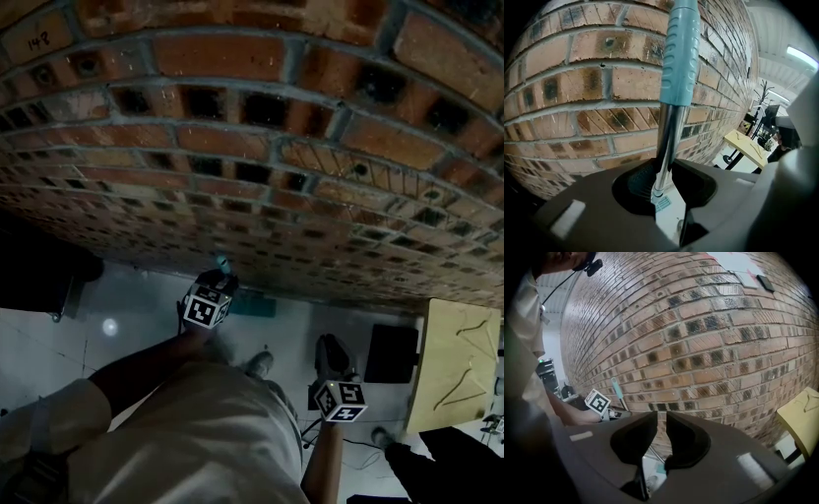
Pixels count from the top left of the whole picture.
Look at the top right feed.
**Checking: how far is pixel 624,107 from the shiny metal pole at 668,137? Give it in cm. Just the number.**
9.4

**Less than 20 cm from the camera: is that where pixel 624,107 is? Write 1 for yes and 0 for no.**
1

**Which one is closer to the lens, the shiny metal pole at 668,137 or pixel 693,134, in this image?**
shiny metal pole at 668,137

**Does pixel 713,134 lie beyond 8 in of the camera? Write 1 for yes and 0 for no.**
1

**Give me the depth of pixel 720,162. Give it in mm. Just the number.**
1214

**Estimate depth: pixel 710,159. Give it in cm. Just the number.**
98.7

